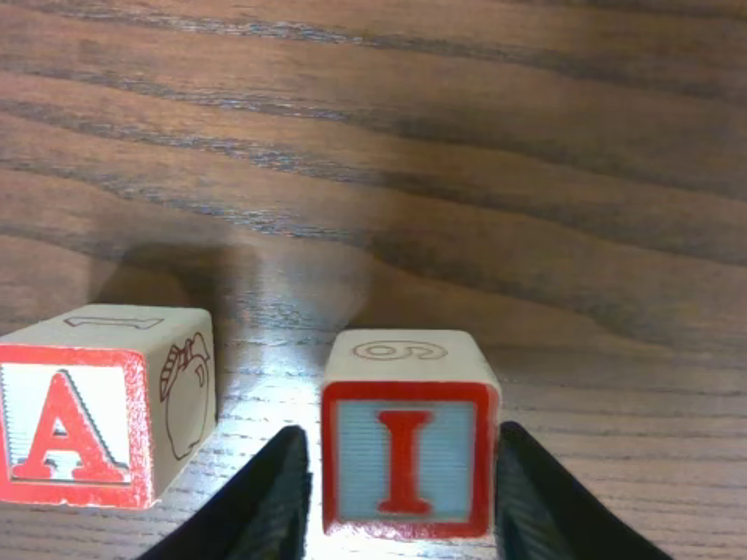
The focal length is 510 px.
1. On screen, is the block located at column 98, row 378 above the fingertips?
Yes.
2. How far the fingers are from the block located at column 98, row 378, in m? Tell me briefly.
0.054 m in a straight line.
